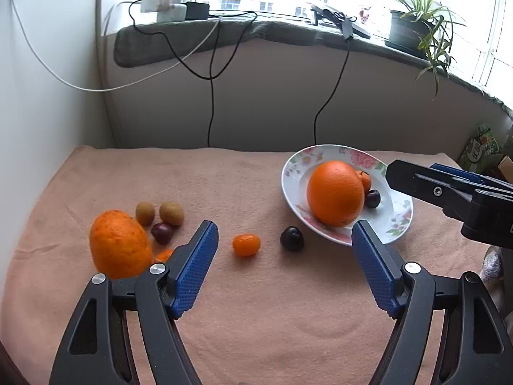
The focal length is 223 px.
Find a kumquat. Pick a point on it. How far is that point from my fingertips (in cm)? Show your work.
Where the fingertips would meet: pixel (285, 222), depth ~ 13.1 cm
Kumquat: pixel (246, 244), depth ~ 20.3 cm
Forward = object depth - fingertip depth = 20.3 - 13.1 = 7.2 cm
Right of the fingertips ~ -3.7 cm
Down from the fingertips ~ 4.3 cm
Total distance = sqrt(forward**2 + right**2 + down**2) = sqrt(7.2**2 + (-3.7)**2 + 4.3**2) = 9.2 cm
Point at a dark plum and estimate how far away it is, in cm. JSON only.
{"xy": [372, 198], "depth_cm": 27.2}
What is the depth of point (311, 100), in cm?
46.4
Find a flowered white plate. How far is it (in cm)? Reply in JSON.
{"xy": [398, 214], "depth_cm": 25.2}
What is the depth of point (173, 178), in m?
0.275
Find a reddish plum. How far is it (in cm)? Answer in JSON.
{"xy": [162, 232], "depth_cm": 19.9}
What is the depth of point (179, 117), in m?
0.431
